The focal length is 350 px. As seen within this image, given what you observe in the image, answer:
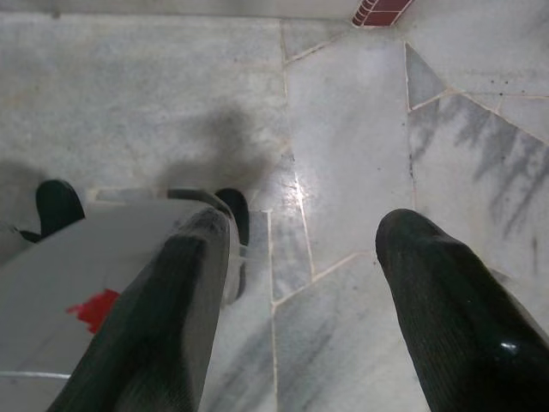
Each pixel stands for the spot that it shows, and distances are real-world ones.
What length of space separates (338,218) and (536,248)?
0.39 meters

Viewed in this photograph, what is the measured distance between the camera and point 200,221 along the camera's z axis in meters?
0.09

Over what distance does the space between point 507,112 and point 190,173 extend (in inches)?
23.28

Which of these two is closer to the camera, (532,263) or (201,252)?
(201,252)

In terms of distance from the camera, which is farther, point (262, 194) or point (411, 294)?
point (262, 194)

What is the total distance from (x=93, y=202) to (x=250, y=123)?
1.036ft

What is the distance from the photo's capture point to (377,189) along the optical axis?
2.092 ft

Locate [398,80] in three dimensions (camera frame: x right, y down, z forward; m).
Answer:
(0.220, -0.223, 0.620)

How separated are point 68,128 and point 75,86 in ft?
0.24

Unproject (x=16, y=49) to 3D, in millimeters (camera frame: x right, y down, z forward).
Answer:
(-427, -257, 570)

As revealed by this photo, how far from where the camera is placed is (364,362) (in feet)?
2.17

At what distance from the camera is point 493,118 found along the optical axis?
0.64 m

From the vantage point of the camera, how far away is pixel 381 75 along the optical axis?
0.62 meters

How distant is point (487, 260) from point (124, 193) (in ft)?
2.26

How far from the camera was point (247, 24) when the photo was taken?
0.60m

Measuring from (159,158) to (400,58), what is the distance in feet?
1.52

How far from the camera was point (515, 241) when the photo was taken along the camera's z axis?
660 millimetres

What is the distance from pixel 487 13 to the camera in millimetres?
614

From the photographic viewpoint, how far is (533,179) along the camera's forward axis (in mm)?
650

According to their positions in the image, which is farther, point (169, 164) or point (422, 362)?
point (169, 164)

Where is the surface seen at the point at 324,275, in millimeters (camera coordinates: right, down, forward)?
(91, 131, 647)
